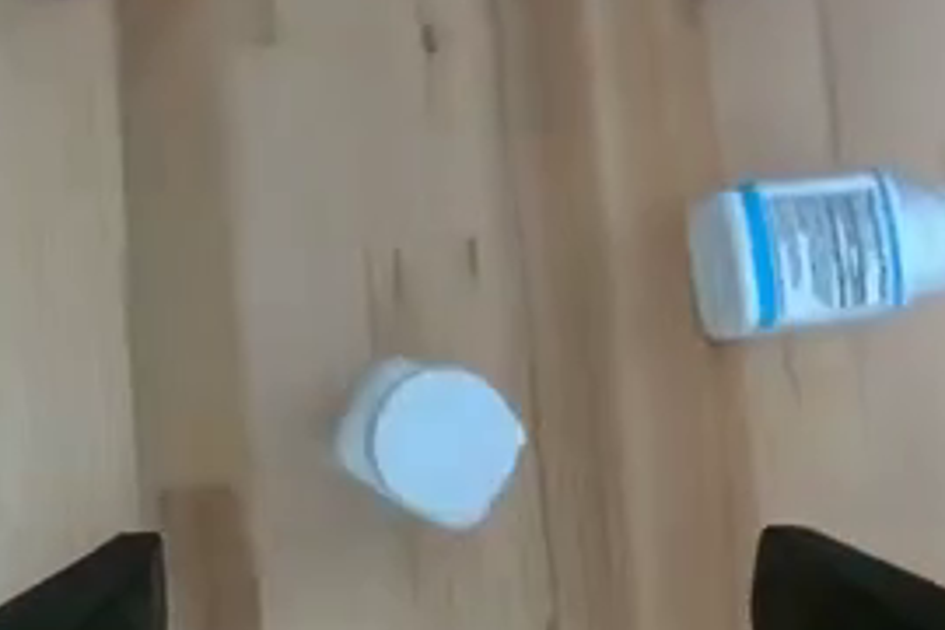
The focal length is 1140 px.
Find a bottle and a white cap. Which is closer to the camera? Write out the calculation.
Bottle: pixel (817, 250), depth ≈ 36.7 cm
White cap: pixel (428, 432), depth ≈ 30.0 cm
Comparison: 30.0 < 36.7
Closer: white cap
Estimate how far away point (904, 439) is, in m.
0.407
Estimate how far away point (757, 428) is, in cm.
40.1
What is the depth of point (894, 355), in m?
0.410
